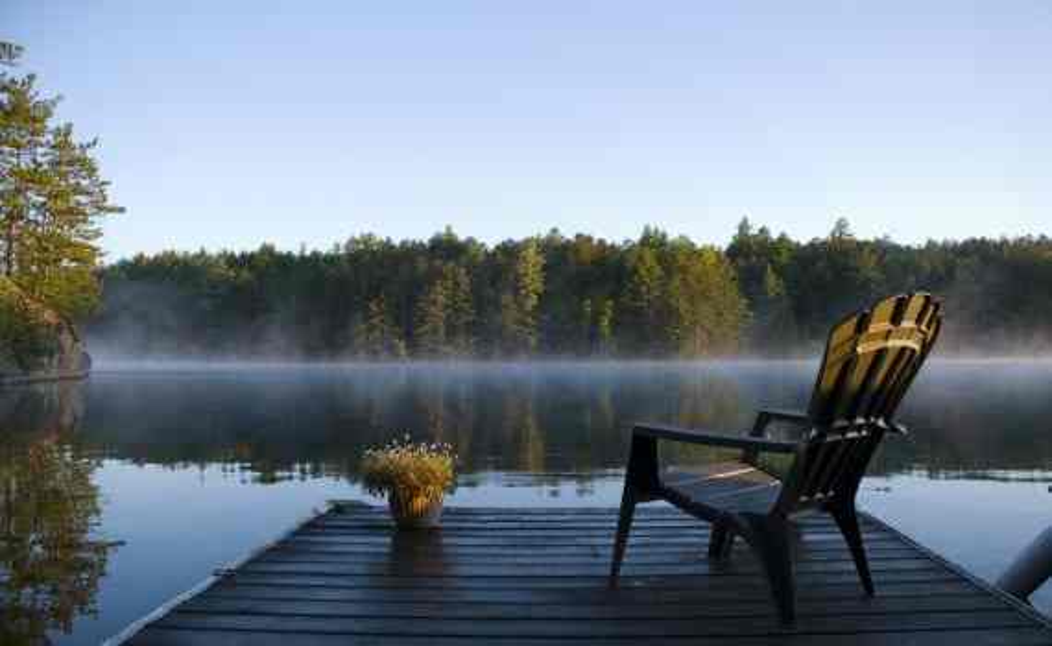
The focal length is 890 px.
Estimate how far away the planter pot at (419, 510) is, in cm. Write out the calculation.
Edges: (388, 508), (442, 510)
Physical span ≈ 28.7 cm
Apparent span = √((442 - 388)² + (510 - 508)²) = 54 px
Depth = focal length · physical span / apparent span = 890 · 28.7 / 54 = 473.0 cm
